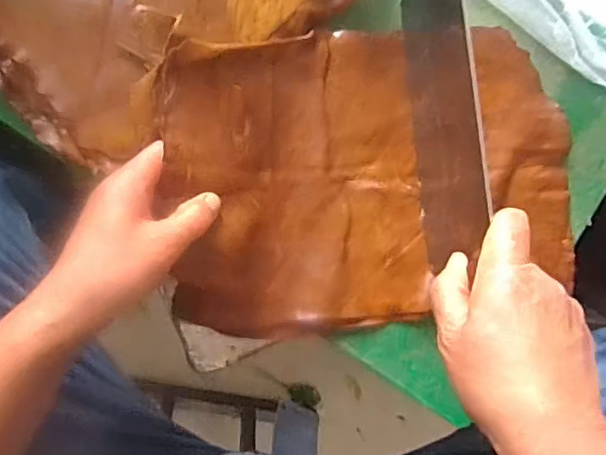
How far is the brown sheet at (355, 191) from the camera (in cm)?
40.8
